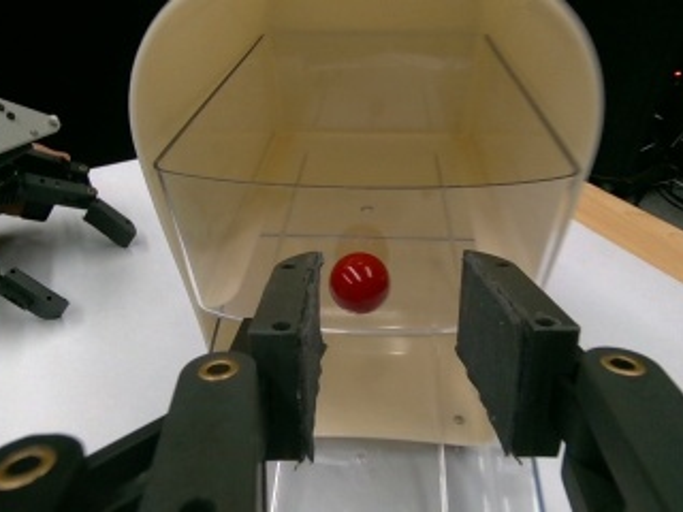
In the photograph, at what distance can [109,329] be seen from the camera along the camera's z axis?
31.0cm

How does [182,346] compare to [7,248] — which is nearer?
[182,346]

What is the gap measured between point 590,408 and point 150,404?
0.253m

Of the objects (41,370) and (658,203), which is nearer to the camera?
(41,370)

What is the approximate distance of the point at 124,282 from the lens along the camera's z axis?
1.138 feet

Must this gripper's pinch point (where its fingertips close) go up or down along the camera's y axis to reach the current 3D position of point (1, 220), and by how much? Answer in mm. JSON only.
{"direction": "up", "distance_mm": 38}

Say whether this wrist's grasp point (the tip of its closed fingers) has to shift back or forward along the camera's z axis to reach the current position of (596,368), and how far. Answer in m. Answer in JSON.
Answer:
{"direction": "back", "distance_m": 0.045}

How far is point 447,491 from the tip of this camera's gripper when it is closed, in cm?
15.7

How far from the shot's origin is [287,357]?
73mm

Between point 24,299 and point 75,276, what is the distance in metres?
0.056

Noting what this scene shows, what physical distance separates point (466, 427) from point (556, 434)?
16.5cm

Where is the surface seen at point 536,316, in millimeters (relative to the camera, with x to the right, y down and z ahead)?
(32, 10, 74)

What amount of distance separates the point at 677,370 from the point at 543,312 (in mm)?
265

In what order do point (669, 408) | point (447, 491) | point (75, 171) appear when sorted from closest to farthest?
point (669, 408), point (447, 491), point (75, 171)

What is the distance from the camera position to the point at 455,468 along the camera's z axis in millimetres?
229

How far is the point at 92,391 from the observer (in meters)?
0.271

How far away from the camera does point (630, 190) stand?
1.627 m

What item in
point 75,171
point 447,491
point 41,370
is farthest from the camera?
point 75,171

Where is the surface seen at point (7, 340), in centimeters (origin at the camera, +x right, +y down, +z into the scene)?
(-21.7, 5.5, 30.4)

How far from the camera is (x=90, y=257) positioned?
372 mm

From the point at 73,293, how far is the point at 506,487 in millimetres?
309

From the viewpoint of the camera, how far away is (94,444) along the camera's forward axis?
245 millimetres

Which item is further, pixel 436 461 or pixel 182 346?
pixel 182 346

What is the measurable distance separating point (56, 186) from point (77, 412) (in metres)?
0.174

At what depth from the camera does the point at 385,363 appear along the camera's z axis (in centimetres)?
25.3

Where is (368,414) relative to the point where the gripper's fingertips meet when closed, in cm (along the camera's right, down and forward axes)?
(0.2, 7.3, 11.9)

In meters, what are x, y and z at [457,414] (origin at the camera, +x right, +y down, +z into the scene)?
(0.059, 0.080, 0.233)
